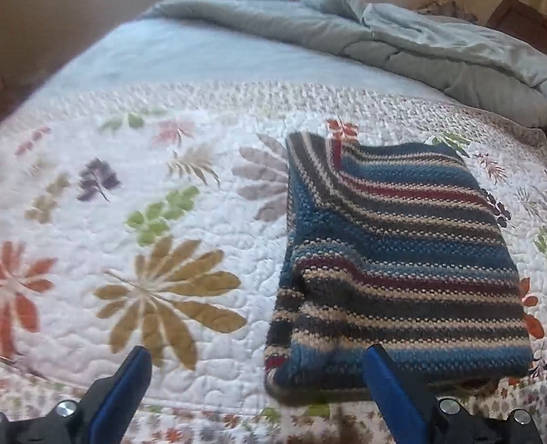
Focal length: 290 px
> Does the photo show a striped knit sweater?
yes
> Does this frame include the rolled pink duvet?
no
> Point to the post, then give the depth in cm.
I don't see any post in this image.
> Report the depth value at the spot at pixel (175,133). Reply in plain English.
About 43.8 cm.
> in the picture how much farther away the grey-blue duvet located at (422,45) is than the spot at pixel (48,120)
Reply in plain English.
Close to 16.3 cm.
